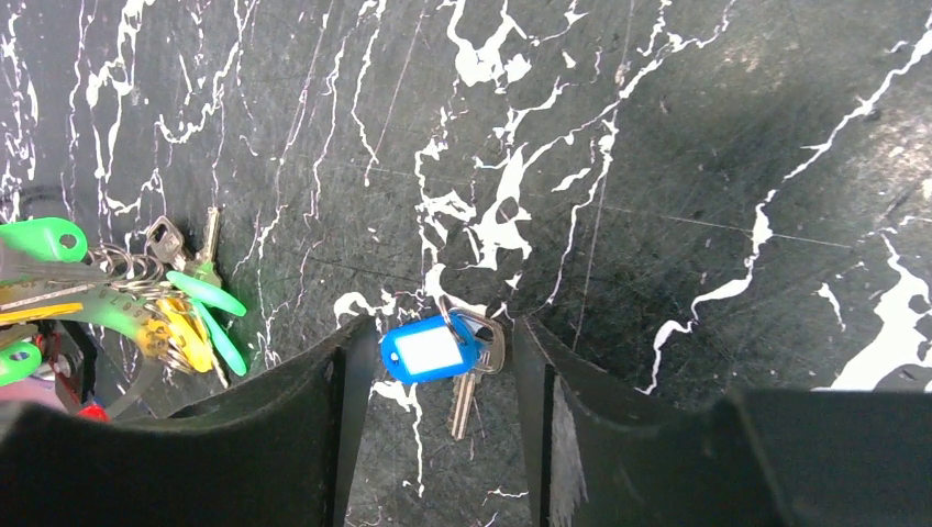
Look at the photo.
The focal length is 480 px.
Which way does the yellow key @ (196,348) slide in the picture if it's pulled toward the blue key @ (425,356), left or right?
=> Right
If a sonar at the camera pinged, whose echo would come back first, the yellow key @ (196,348) or the blue key @ (425,356)?
=> The blue key
After a horizontal flip of the picture, would the yellow key @ (196,348) sit further to the left or right than the blue key @ (425,356)?
=> Right
If the blue key @ (425,356) is ranked as less distant from the camera than the yellow key @ (196,348), is that ranking wrong or correct?
=> Correct
